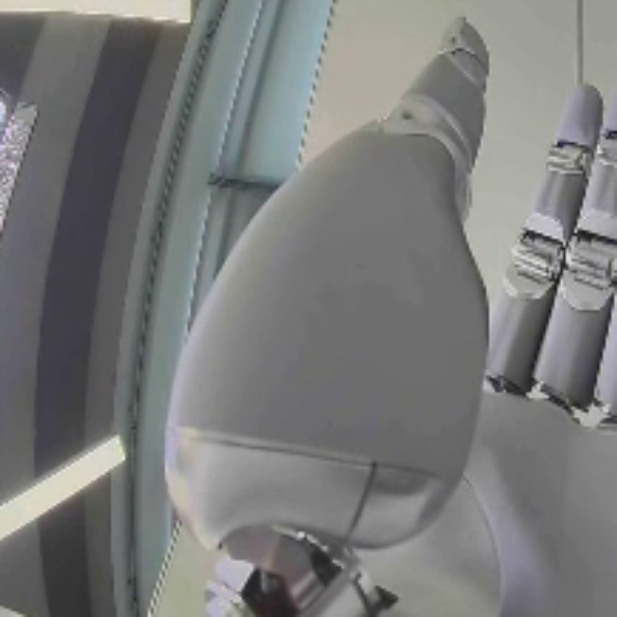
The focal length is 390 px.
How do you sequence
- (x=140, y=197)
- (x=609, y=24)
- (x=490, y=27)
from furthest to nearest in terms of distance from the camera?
1. (x=140, y=197)
2. (x=490, y=27)
3. (x=609, y=24)

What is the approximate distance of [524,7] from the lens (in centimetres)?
73.4

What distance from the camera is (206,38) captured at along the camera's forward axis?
1.592 m

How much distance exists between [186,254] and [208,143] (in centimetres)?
42.0

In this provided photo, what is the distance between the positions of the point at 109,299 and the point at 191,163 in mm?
608

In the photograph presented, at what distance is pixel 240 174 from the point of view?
183.6cm

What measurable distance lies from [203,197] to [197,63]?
49.0cm

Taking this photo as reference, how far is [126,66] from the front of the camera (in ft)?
5.347

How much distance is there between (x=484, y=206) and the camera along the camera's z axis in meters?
0.846

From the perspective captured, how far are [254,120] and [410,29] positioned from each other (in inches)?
39.17

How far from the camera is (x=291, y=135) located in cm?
159.1

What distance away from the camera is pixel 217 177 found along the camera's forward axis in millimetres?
1867

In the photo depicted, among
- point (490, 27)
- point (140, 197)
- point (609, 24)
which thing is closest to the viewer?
point (609, 24)

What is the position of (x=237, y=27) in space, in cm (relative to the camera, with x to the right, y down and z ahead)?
(-41.1, -103.8, 170.0)

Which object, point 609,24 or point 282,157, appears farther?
point 282,157

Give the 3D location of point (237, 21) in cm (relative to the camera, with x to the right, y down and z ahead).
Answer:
(-41.1, -105.3, 168.2)

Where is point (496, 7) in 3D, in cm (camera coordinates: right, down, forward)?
(45.9, -62.2, 78.2)

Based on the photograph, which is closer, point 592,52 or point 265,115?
point 592,52

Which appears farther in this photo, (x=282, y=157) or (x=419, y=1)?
(x=282, y=157)

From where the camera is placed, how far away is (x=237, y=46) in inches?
68.53

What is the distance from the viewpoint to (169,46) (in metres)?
1.561

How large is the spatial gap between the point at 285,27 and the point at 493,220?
1.331 metres

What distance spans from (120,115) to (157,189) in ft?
1.189
